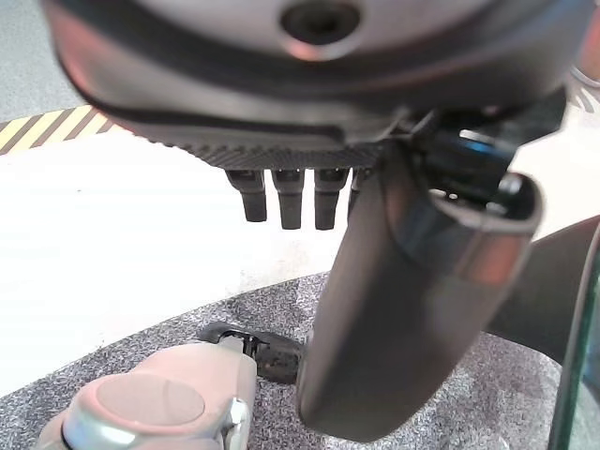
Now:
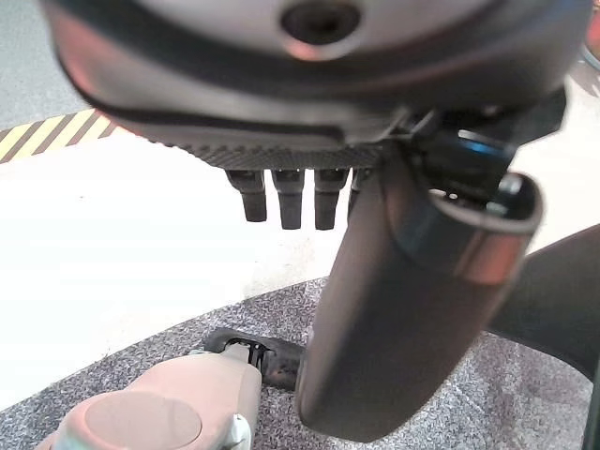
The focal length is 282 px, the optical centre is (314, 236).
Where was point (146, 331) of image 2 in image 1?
[139, 324]
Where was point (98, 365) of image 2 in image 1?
[92, 356]
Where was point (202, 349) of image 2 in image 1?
[197, 340]
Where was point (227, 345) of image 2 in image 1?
[221, 337]
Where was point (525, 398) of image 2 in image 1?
[508, 394]
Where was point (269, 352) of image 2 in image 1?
[262, 344]
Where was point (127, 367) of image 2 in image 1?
[120, 358]
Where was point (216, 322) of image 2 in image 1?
[210, 316]
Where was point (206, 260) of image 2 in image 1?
[202, 255]
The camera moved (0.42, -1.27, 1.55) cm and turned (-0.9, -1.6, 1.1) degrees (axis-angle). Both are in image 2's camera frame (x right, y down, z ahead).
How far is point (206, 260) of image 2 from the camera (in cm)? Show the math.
In image 1: (202, 255)
Lens distortion: small
Without the rotation = (202, 255) rotated by (0.9, 1.6, -1.1) degrees = (211, 252)
Disparity in y = 252 - 260 = -8 px, too small to triangulate
Depth ≈ 52.6 cm
